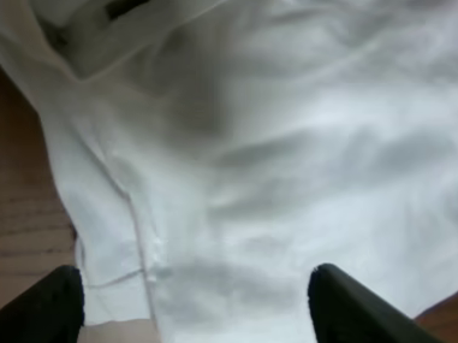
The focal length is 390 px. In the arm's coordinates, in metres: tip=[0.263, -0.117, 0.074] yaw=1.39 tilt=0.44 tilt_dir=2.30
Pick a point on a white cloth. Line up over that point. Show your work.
White cloth: at (192, 157)
Going straight down, the gripper lands at: (148, 207)
Error right in the picture ≈ 0.019 m
Error up in the picture ≈ 0.021 m
Picture right, in the arm's axes = (cos(yaw), sin(yaw)) = (cos(1.39), sin(1.39)) = (0.180, 0.984)
Picture up, in the arm's axes = (-sin(yaw), cos(yaw)) = (-0.984, 0.180)
Move = error right × picture right + error up × picture up = 0.019 × (0.180, 0.984) + 0.021 × (-0.984, 0.180) = (-0.017, 0.022) m
Goal = tip + move = (0.263, -0.117) + (-0.017, 0.022) = (0.246, -0.095) m
Distance to move = √((-0.017)² + 0.022²) = 0.028 m
Lined up before the move (within 0.02 m)? 0.028 ≥ 0.02, so no
